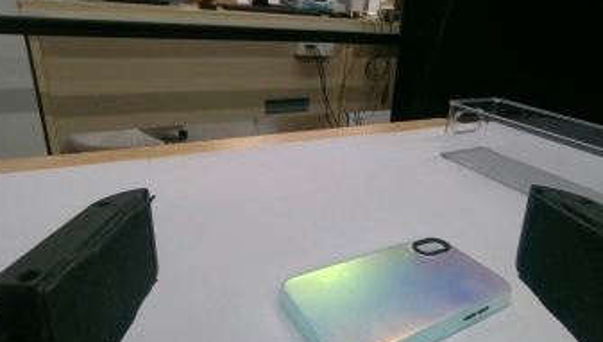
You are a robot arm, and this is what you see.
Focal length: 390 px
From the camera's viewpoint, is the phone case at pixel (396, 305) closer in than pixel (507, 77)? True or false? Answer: True
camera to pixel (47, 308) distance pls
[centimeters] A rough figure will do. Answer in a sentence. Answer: The z-distance from the camera to pixel (47, 308) is 6 cm.
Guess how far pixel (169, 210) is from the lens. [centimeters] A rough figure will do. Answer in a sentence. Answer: The z-distance from the camera to pixel (169, 210) is 33 cm.
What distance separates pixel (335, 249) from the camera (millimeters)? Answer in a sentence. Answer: Pixel (335, 249) appears at a camera distance of 300 mm.
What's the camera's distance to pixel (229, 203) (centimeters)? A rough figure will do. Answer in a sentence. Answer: Measured from the camera, pixel (229, 203) is 35 cm away.
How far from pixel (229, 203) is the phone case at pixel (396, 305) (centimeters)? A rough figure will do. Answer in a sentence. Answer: Between the phone case at pixel (396, 305) and pixel (229, 203), the distance is 18 cm.
